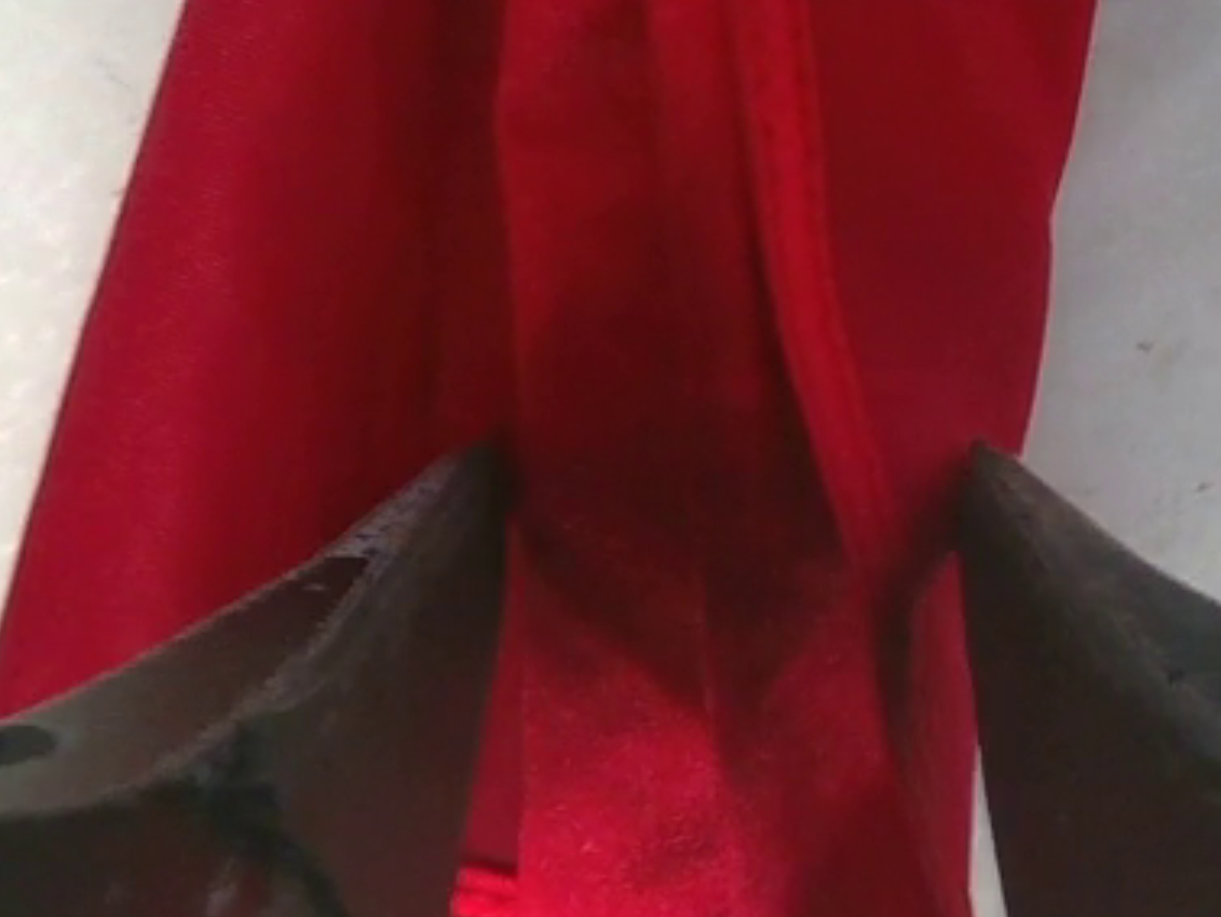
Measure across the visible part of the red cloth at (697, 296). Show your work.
Physical size ≈ 9.5 cm
Opposite edges: (122, 226), (1038, 339)
Size in the image = √((1038 - 122)² + (339 - 226)²) = 923 px
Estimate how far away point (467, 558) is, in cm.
12.6
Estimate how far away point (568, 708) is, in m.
0.135
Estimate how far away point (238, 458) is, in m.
0.138
